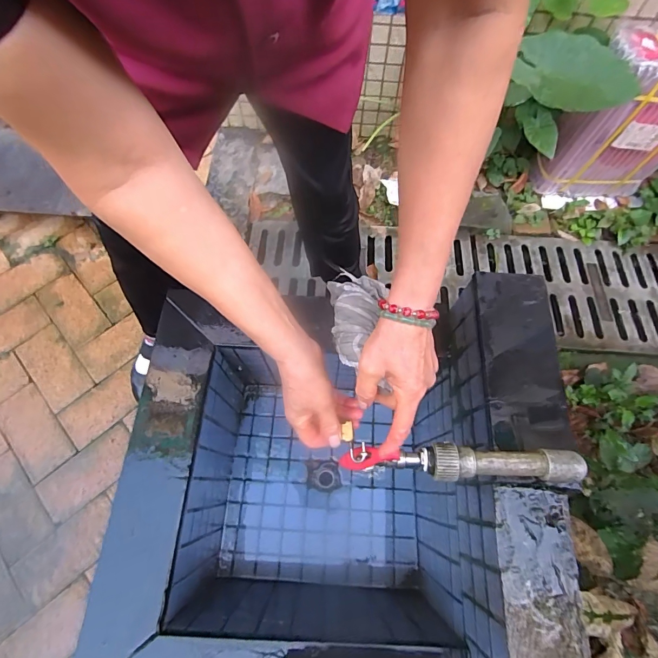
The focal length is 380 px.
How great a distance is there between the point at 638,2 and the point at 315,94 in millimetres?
963

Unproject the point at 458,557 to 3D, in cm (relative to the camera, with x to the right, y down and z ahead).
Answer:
(19.8, 35.1, 58.8)

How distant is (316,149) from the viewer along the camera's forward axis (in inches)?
23.20

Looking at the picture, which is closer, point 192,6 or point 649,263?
point 192,6

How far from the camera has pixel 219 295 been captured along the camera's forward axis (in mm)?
337

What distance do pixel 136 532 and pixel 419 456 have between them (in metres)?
0.45

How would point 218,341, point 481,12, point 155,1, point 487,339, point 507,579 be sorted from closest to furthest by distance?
point 155,1 < point 481,12 < point 507,579 < point 487,339 < point 218,341

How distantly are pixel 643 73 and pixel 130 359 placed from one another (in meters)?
1.39

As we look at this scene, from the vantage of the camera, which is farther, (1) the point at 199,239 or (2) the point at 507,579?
(2) the point at 507,579

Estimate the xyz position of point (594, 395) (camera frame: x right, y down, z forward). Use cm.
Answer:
(65.5, 16.5, 94.4)

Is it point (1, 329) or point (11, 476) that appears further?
point (1, 329)

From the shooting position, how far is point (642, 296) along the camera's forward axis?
3.590 ft

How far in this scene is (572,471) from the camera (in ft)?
1.32

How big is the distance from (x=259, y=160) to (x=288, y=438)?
888mm

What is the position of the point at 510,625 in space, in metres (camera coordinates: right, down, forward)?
(0.201, 0.330, 0.426)

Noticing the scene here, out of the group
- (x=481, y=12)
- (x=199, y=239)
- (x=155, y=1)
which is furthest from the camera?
(x=199, y=239)

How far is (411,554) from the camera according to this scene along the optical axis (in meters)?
0.83

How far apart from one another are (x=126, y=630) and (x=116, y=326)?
713 millimetres

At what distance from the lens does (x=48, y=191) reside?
1.00 meters

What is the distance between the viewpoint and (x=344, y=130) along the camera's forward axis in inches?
22.01

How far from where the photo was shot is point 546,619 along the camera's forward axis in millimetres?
426

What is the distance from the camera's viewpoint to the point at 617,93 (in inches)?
31.16

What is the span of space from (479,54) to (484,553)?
1.761ft
